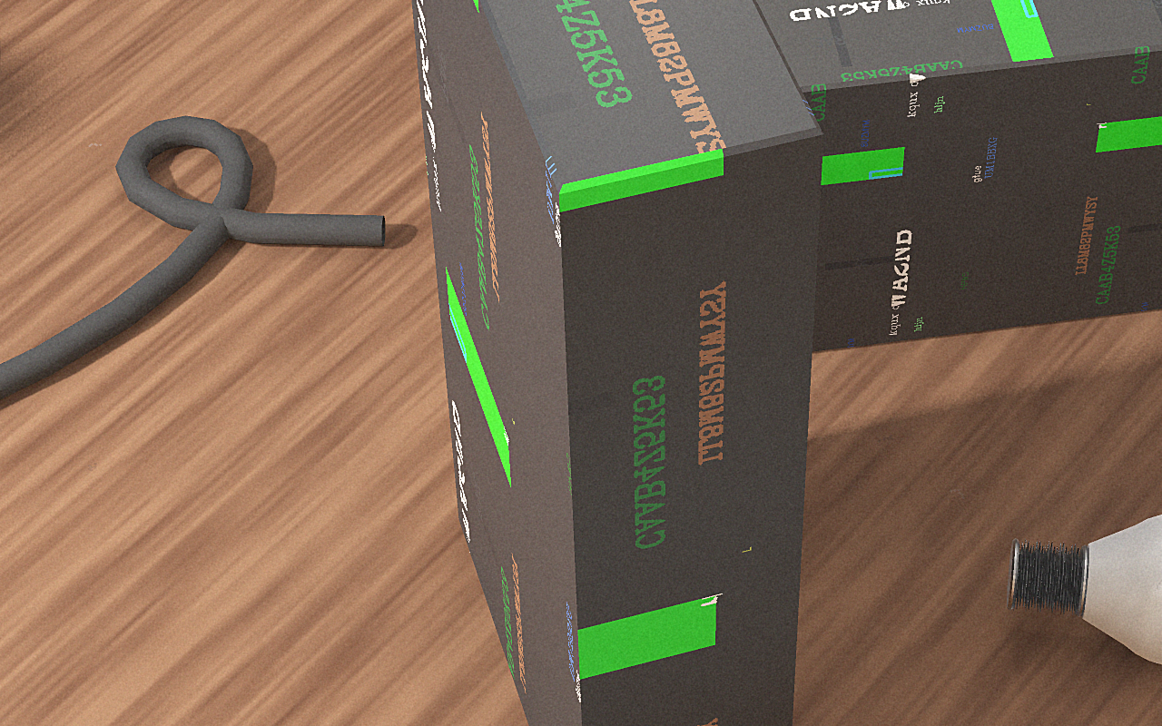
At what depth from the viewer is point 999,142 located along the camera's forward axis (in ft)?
1.831

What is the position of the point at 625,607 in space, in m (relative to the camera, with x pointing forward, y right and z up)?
(0.449, 0.007, -0.038)

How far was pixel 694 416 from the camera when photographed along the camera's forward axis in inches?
16.52

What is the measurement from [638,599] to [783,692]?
44mm

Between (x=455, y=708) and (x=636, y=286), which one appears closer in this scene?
(x=636, y=286)

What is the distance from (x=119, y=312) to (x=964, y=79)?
0.183 meters

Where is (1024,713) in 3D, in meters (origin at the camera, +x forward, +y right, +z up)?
(0.537, 0.082, -0.065)

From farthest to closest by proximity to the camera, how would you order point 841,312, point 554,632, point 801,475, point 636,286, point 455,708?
point 841,312, point 455,708, point 554,632, point 801,475, point 636,286

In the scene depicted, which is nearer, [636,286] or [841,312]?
[636,286]

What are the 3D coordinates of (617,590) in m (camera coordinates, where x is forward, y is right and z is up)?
(0.445, 0.006, -0.035)

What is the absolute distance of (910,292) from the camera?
23.11 inches

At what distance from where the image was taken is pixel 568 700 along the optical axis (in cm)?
47.7

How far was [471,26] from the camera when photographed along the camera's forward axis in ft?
1.362

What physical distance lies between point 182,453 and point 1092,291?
0.189 metres

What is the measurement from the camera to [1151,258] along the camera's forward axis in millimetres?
590

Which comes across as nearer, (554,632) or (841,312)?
(554,632)

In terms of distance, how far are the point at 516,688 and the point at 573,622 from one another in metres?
0.091

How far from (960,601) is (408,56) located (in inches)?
7.59

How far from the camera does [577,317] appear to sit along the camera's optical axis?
0.396 meters

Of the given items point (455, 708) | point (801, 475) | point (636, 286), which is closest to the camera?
point (636, 286)

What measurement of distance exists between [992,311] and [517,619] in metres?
0.136

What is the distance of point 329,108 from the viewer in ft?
2.130

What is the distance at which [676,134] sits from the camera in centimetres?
38.3
